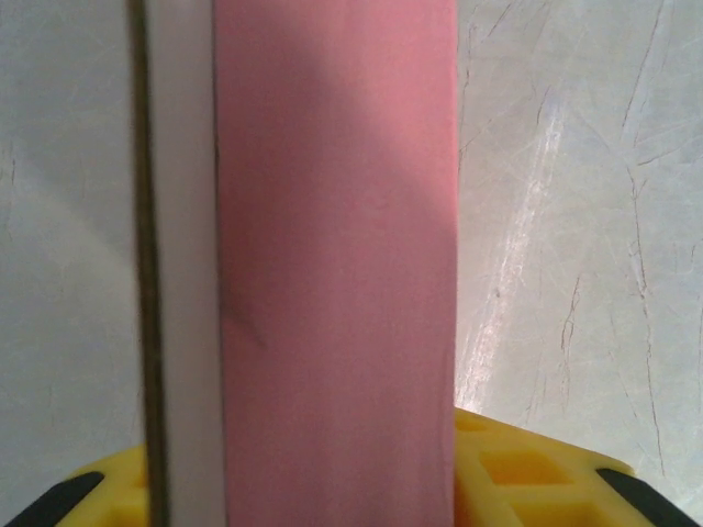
In this photo, does point (125, 221) lie less than 300 millimetres from the point the shot was taken from? Reply YES or NO.
YES
In this photo, does the paper box at (335, 253) lie less than 100 millimetres from the point the shot was taken from? Reply YES or NO.
YES
In this photo, does point (532, 220) lie less than 300 millimetres from the point the shot was taken from? Reply YES or NO.
YES
